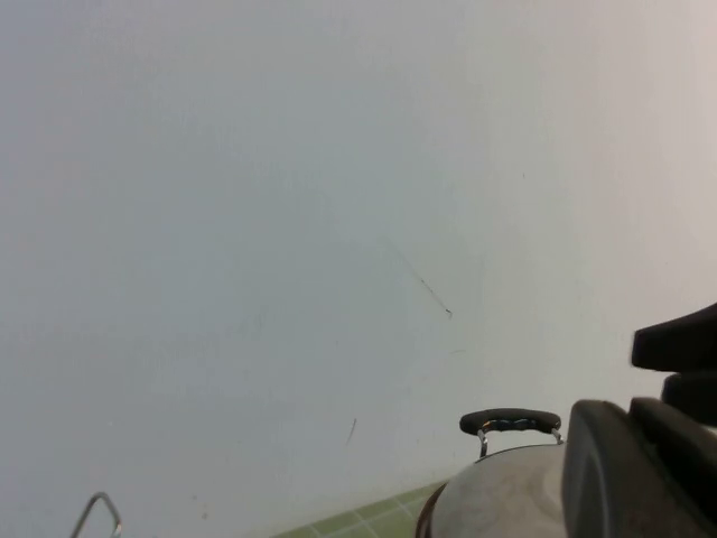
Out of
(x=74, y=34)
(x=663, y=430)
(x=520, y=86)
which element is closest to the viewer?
(x=663, y=430)

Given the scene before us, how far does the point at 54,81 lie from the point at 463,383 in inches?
17.92

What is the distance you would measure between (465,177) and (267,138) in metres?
0.193

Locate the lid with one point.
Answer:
[499, 499]

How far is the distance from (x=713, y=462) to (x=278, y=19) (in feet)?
1.531

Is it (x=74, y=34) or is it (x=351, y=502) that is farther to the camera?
(x=351, y=502)

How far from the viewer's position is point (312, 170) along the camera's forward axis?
54.2 cm

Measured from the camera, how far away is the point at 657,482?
3.29 inches

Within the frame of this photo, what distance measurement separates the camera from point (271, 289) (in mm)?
556

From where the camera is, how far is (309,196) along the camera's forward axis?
0.548 metres

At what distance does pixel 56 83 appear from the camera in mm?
440

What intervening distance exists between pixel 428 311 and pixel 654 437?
0.542 m

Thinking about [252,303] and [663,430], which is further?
[252,303]

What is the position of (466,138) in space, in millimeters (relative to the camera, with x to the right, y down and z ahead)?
(99, -124, 601)

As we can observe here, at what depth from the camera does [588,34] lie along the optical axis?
2.056 feet

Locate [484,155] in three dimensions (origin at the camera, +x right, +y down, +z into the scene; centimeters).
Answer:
(11.8, -11.2, 61.5)

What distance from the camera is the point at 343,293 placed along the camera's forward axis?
1.928ft

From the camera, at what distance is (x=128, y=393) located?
52.7 cm
